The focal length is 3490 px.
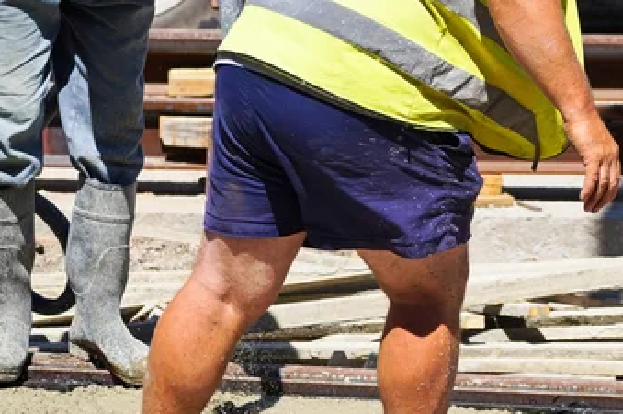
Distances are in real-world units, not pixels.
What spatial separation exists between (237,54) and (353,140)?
1.10 feet

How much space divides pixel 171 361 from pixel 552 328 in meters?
5.33

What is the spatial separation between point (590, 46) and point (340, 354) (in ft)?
15.8

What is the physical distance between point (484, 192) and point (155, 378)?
831 centimetres

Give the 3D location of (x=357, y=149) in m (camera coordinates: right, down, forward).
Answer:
(0.09, -0.12, 7.16)

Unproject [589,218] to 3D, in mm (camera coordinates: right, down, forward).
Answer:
(1238, 49, 15568)

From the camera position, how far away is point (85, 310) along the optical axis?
10.9 m

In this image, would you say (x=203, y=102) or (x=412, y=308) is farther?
(x=203, y=102)

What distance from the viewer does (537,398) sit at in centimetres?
996

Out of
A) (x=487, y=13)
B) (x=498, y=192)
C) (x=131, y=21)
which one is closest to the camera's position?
(x=487, y=13)

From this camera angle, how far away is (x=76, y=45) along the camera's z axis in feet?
34.9

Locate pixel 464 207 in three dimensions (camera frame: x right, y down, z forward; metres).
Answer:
(0.32, 0.00, 7.39)

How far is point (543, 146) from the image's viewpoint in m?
7.61

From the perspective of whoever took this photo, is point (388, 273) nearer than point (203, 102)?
Yes

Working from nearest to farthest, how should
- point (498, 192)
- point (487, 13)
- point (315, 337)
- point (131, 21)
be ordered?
point (487, 13), point (131, 21), point (315, 337), point (498, 192)

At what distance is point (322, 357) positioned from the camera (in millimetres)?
12028

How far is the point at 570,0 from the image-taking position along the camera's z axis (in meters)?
7.42

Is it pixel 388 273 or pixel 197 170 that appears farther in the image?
pixel 197 170

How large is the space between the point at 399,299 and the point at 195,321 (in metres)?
0.44

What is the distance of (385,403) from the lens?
299 inches

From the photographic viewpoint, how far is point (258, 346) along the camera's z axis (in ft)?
39.3

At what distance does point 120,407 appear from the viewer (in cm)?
1020

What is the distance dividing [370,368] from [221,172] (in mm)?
3661
